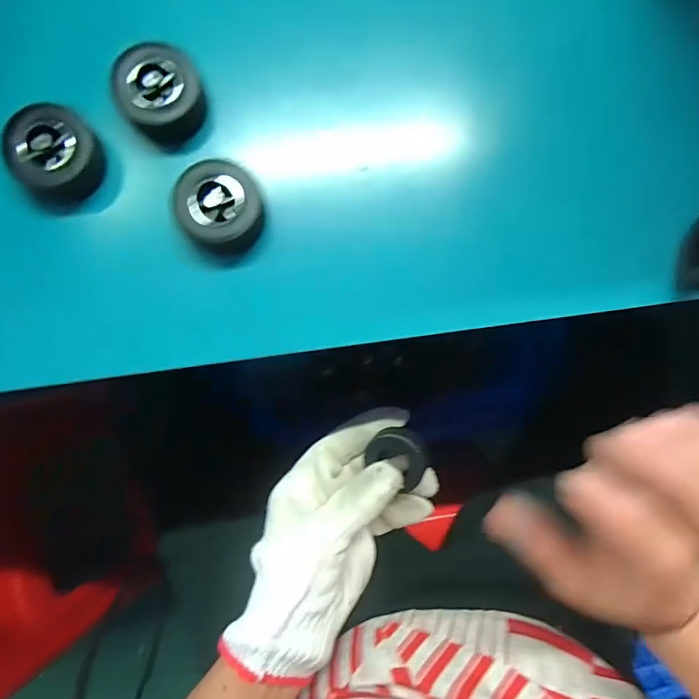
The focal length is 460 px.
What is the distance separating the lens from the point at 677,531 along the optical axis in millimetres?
152

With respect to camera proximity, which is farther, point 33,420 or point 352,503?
point 33,420

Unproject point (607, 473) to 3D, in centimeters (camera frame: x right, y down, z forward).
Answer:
(9.0, 4.3, 15.6)

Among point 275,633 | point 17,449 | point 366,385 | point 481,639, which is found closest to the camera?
point 275,633

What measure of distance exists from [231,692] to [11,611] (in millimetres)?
395

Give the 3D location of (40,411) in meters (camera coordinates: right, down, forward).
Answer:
(-0.407, 0.083, 0.632)

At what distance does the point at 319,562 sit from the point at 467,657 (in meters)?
0.117

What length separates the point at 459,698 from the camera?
0.834 feet

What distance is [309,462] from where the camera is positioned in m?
0.293

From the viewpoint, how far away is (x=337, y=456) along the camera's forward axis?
0.952 ft

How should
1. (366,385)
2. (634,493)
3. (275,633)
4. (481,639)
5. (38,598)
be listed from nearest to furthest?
(634,493), (275,633), (481,639), (38,598), (366,385)

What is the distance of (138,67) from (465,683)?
35.8cm

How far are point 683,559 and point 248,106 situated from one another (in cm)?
46.4

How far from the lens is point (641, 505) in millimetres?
152

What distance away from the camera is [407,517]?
292 millimetres

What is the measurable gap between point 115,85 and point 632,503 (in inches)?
10.46

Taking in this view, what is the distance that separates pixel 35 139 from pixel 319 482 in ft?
0.732

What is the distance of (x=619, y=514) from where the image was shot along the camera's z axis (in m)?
0.154

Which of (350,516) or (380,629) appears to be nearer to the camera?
(350,516)

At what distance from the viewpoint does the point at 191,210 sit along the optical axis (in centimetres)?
20.3

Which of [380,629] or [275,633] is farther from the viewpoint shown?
[380,629]

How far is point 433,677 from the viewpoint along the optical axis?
0.268m

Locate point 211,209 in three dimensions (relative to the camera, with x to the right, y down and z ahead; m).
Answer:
(-0.059, -0.060, 0.204)
